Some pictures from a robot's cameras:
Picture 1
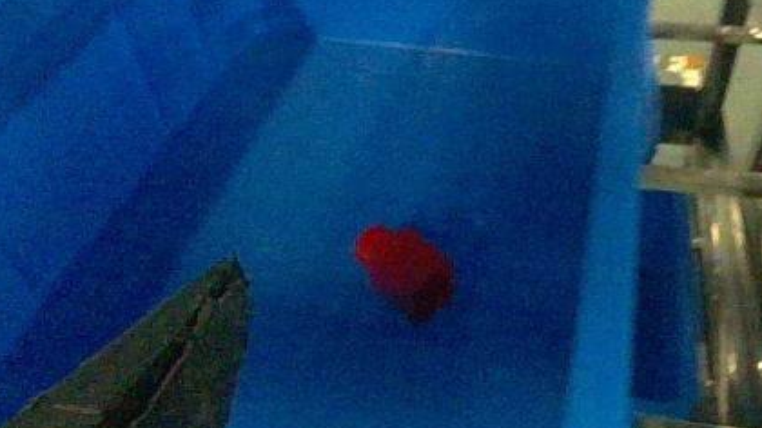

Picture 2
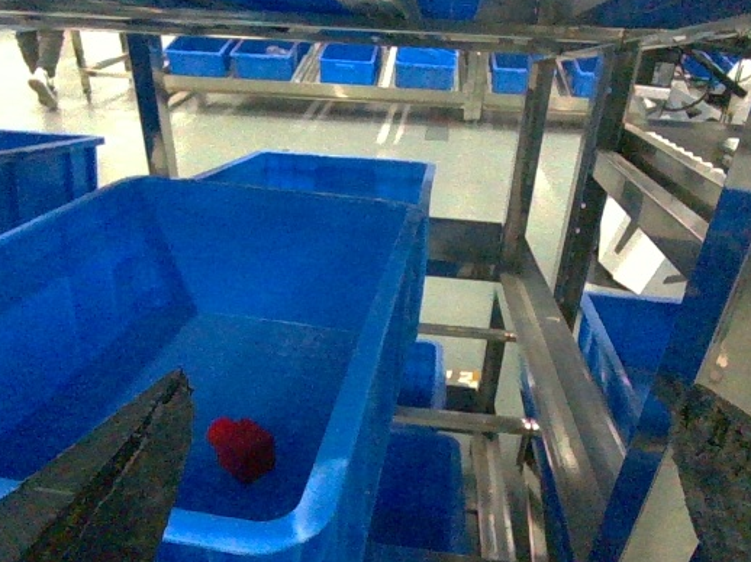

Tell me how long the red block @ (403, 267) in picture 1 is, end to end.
~6.0 cm.
